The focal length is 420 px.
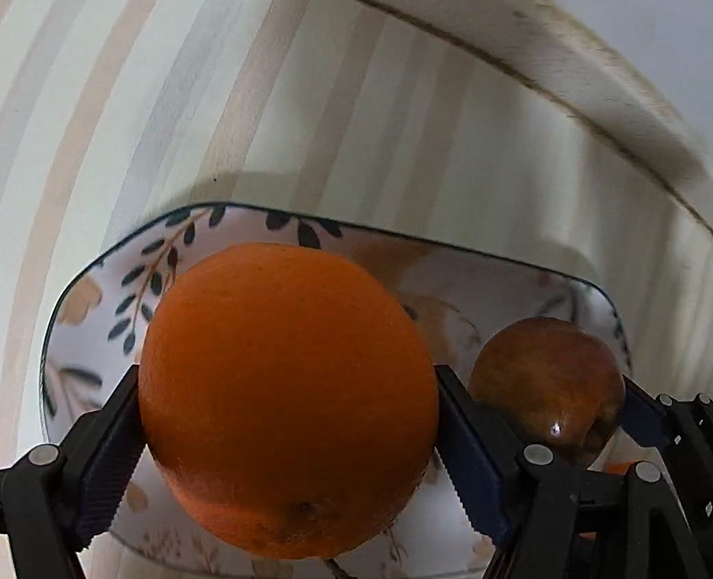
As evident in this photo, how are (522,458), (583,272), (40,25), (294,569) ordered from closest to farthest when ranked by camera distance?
1. (522,458)
2. (40,25)
3. (294,569)
4. (583,272)

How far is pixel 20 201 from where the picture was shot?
136mm

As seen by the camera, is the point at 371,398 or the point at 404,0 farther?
the point at 404,0

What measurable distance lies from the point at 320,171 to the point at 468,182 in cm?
7.0

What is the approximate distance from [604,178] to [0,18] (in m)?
0.34

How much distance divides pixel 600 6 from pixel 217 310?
0.17 metres

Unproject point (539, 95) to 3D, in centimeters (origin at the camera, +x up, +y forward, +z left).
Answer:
(9.8, 18.9, -10.0)

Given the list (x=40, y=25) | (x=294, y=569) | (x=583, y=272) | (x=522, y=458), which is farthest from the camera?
(x=583, y=272)

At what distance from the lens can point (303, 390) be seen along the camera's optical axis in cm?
8.1

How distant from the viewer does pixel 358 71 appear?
6.54 inches

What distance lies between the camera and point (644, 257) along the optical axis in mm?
225

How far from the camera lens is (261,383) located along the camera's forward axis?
0.262ft

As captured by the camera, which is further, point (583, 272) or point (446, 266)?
point (583, 272)

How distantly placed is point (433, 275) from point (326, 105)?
84 millimetres

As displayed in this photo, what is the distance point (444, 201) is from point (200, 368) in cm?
13.8

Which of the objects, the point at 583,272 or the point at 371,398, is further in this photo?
the point at 583,272

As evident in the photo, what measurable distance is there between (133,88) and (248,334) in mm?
132

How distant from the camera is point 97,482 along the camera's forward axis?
2.60 inches

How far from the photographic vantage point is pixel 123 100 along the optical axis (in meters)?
0.14

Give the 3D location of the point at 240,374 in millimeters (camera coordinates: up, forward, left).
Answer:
(-17, 80, 22)

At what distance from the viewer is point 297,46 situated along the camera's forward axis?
0.16 m

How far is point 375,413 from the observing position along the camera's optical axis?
0.09 metres

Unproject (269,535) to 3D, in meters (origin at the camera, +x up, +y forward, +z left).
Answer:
(-0.057, 0.083, 0.018)
